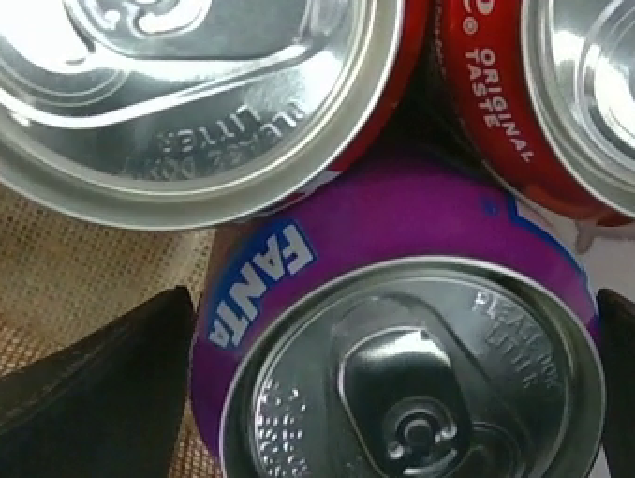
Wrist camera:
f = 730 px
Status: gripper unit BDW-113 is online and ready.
What's the camera's distance to the point at <115, 424>? Measure in cm. A rough figure will do.
Answer: Around 11 cm.
Need depth of the purple Fanta can seen at <405, 400> from the camera. Measure in cm. A rough figure will do.
Answer: The camera is 10 cm from the purple Fanta can seen at <405, 400>.
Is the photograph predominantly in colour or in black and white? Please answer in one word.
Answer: Colour
What is the depth value of the point at <587, 362>? Measure in cm. A rough figure will do.
Answer: About 10 cm.
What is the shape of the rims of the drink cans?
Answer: The rims of the cans are circular.
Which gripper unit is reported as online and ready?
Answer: The gripper unit reported as online and ready is BDW-113.
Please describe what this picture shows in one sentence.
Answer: The picture shows a close view of the tops of three drink cans, one purple and two red, with woven fabric visible beneath them and dark gripper fingers at the sides.
